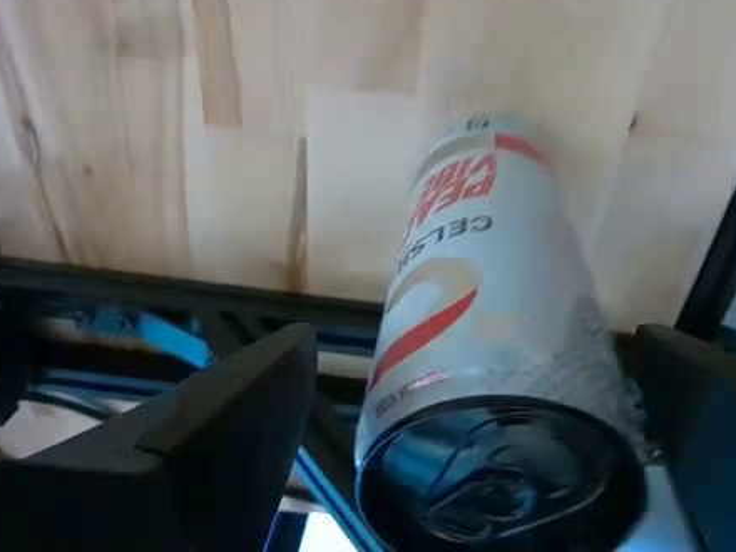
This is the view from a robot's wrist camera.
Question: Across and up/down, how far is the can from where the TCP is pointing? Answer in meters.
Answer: Right: 0.001 m, down: 0.006 m.

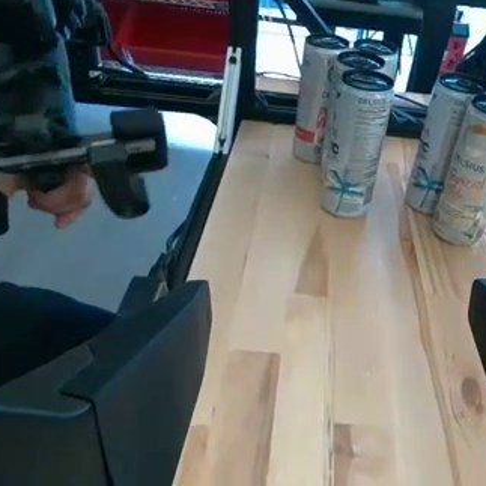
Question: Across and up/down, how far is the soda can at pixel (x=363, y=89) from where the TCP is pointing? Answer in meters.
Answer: Right: 0.048 m, up: 0.005 m.

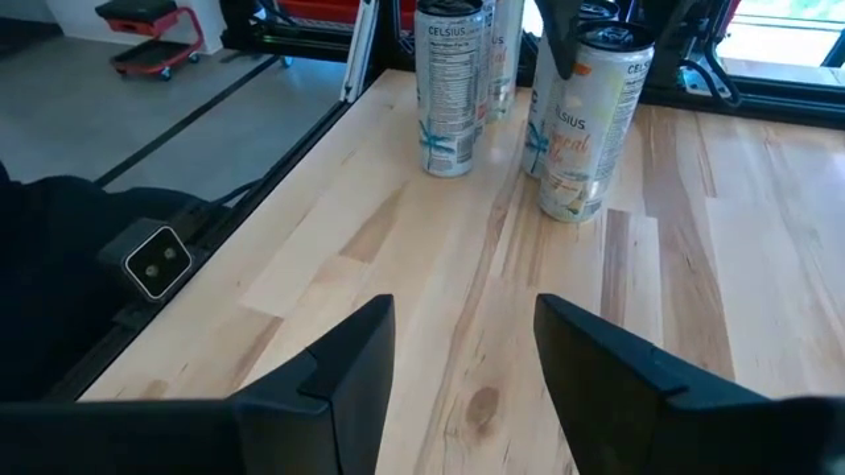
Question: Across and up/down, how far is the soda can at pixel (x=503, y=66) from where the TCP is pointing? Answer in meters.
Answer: Right: 0.065 m, up: 0.068 m.

